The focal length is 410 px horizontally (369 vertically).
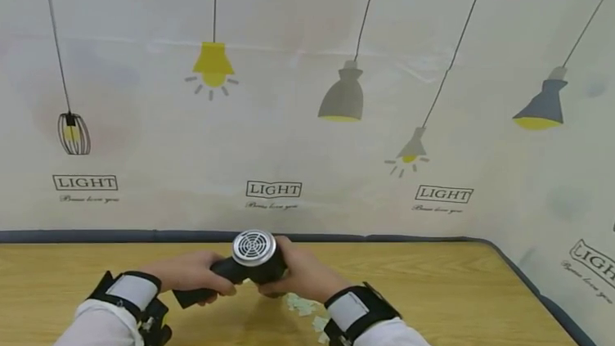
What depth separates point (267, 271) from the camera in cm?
51.5

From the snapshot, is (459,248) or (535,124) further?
(459,248)

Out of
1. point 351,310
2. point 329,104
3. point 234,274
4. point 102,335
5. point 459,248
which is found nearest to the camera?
point 102,335

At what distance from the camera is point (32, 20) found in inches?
18.21

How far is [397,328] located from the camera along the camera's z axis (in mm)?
385

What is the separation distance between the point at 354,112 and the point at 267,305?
1.107 feet

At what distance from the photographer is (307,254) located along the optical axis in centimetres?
48.6

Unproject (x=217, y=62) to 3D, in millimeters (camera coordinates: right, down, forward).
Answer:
(-117, -157, 534)

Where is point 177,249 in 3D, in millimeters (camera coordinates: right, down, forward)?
(-224, 146, 678)

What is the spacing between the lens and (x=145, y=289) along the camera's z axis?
14.93 inches

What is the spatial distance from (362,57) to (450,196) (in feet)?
1.027

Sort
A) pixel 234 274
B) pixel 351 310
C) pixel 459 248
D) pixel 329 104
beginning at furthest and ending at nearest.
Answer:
pixel 459 248
pixel 329 104
pixel 234 274
pixel 351 310

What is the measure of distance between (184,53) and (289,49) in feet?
0.442

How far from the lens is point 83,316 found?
326 mm

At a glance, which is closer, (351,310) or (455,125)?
(351,310)

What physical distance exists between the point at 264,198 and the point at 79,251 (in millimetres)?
324

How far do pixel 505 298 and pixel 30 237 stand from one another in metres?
0.771

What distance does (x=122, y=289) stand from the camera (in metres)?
0.370

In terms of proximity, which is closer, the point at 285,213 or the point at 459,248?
the point at 285,213

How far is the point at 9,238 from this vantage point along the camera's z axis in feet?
1.990

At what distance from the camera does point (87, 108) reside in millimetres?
534

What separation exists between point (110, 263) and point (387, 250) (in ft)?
1.573

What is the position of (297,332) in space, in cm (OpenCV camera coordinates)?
(-1.3, 24.5, 55.0)
